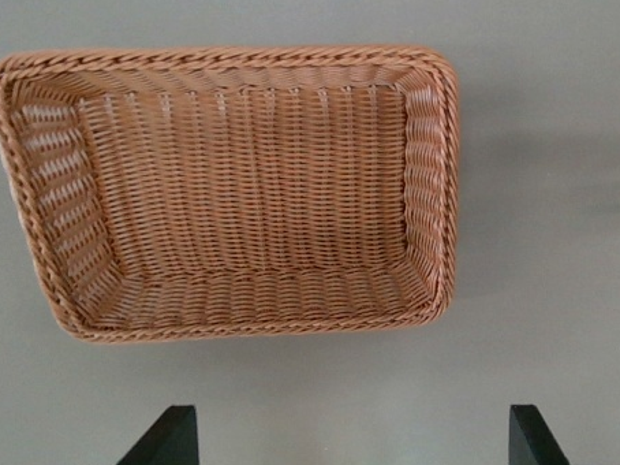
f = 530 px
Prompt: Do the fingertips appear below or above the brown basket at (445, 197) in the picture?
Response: Below

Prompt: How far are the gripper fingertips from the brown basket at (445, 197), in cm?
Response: Around 28.6 centimetres

